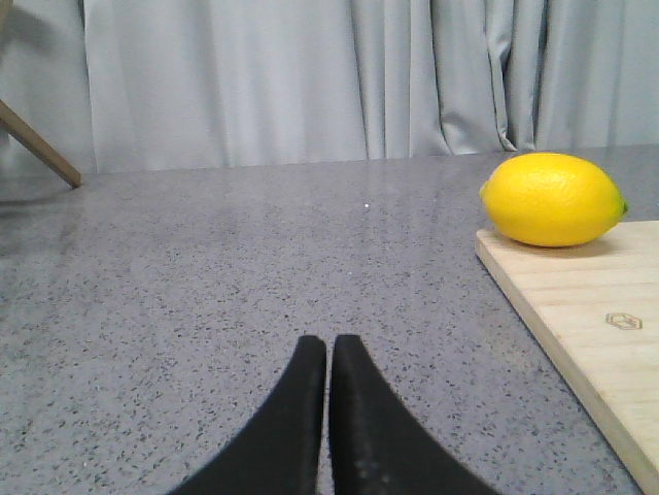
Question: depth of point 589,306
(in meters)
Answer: roughly 0.28 m

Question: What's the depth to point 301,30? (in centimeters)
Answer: roughly 65 cm

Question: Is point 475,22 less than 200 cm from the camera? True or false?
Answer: true

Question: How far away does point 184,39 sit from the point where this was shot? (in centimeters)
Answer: roughly 65 cm

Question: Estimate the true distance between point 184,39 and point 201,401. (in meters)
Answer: roughly 0.52 m

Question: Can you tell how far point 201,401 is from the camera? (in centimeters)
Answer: roughly 25 cm

